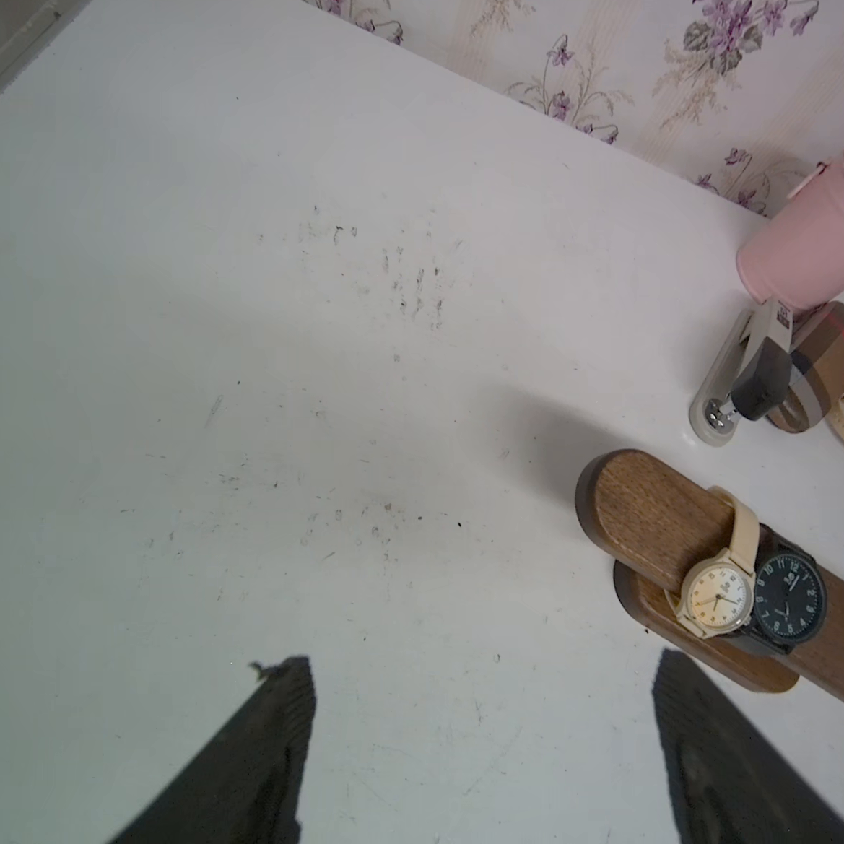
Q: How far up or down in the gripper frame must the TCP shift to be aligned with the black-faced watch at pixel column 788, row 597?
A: 9.4 centimeters down.
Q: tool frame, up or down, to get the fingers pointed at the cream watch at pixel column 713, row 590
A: Down.
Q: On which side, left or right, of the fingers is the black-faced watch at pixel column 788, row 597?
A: Right.
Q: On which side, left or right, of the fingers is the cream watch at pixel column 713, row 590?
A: Right.
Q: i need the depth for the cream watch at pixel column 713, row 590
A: Around 22.5 centimeters.
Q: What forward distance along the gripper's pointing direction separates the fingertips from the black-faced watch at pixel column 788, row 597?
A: Around 10.6 centimeters.
